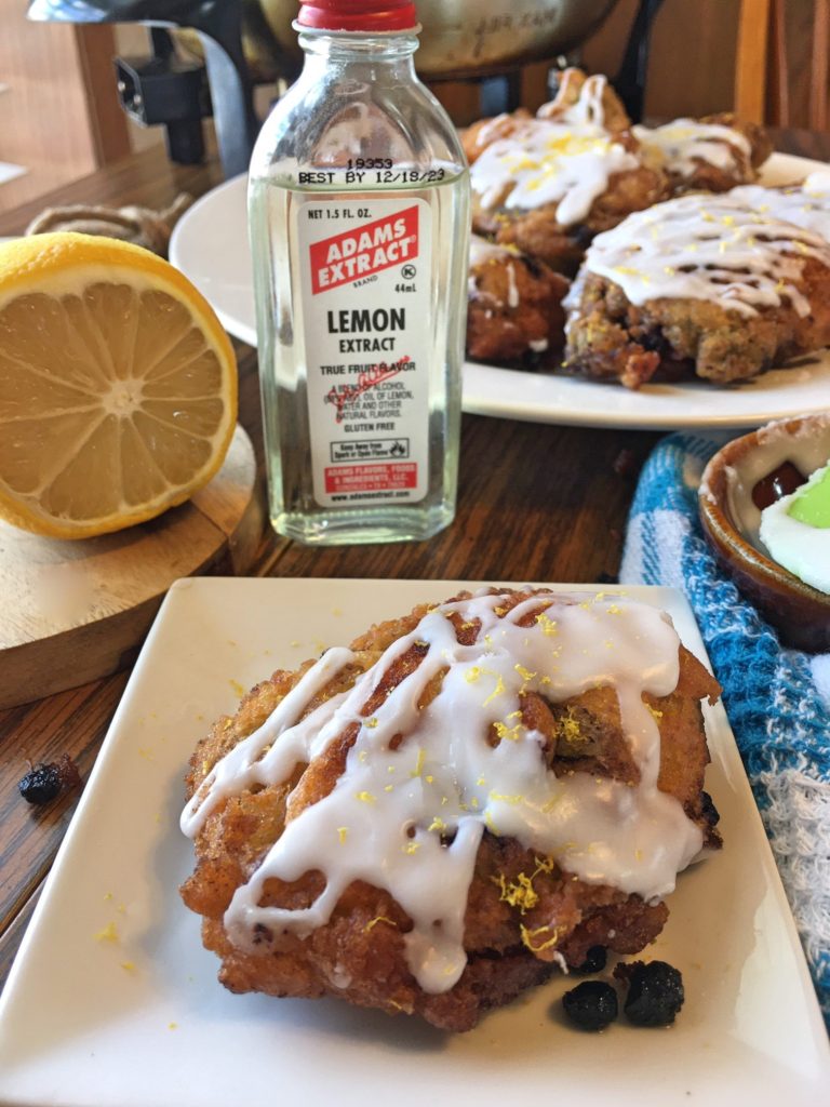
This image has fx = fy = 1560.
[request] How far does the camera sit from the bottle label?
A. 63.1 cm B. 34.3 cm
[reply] B
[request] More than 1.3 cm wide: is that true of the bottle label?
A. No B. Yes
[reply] B
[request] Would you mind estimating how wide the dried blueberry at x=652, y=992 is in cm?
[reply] 1.0 cm
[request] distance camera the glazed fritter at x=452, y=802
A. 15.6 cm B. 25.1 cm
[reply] B
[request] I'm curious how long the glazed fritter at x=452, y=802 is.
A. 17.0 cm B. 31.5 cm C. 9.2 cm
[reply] C
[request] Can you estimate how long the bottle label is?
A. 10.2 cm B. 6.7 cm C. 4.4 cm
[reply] B
